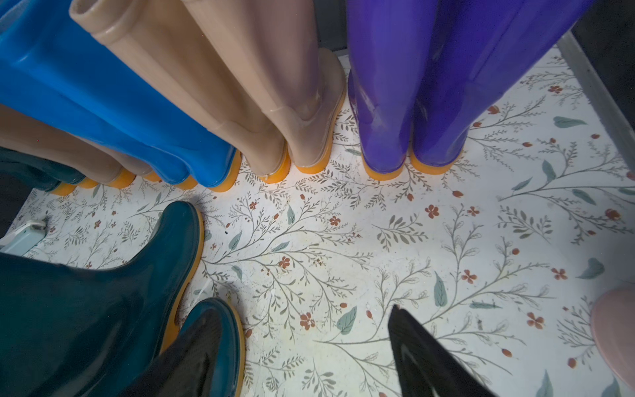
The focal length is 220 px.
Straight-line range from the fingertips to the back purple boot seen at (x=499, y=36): 19cm.
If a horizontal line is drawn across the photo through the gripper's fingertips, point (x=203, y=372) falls below it.
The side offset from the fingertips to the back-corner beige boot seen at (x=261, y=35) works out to 4cm to the left.
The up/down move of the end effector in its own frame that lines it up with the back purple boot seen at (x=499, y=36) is 11cm up.
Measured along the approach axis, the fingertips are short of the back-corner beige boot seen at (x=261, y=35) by 14cm.
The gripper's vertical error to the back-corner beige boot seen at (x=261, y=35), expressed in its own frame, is 11cm up.
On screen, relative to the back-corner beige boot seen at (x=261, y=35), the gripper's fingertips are lower.
